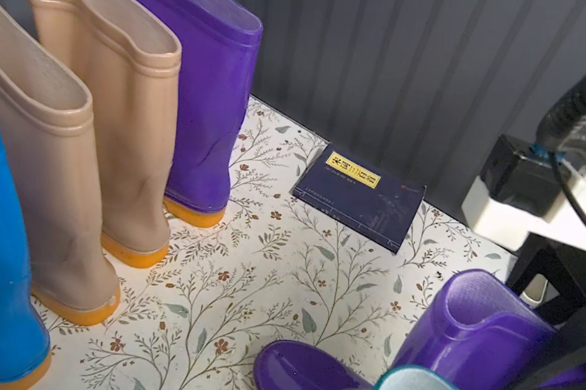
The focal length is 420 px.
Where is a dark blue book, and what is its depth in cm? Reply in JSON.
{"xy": [351, 190], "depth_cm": 67.0}
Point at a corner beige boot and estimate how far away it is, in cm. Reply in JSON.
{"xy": [4, 75], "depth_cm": 25.4}
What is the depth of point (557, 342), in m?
0.226
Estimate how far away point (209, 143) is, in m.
0.473
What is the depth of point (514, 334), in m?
0.242
